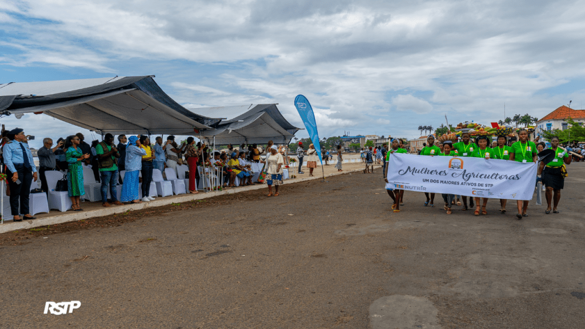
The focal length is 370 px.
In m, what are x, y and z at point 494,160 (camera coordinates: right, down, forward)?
(4.59, -0.10, 8.41)

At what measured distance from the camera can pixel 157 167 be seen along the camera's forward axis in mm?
11664

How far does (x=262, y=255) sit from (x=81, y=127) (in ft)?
39.2

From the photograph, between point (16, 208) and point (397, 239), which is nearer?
point (397, 239)

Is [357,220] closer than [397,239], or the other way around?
[397,239]

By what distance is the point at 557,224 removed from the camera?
718 cm

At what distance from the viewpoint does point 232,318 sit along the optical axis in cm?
345

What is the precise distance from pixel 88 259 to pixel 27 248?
149 cm

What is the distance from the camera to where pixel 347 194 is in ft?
41.1

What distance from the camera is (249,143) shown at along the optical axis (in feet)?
67.5

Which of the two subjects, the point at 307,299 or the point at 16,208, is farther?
the point at 16,208

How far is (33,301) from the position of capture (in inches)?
151

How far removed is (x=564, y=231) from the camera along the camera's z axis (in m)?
6.60

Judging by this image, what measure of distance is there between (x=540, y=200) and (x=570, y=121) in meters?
75.8

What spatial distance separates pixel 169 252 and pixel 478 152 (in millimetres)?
7259

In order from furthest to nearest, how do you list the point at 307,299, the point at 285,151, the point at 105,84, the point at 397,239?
the point at 285,151
the point at 105,84
the point at 397,239
the point at 307,299

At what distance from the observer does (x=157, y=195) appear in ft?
37.8

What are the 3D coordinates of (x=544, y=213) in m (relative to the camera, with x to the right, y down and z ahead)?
(5.73, 1.11, 8.44)

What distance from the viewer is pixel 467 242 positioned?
594cm

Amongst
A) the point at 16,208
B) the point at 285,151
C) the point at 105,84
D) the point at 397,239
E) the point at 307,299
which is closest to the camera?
the point at 307,299

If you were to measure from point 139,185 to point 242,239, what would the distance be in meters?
5.83

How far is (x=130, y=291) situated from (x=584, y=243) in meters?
6.53

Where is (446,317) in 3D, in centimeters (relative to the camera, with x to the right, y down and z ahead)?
(142, 141, 341)
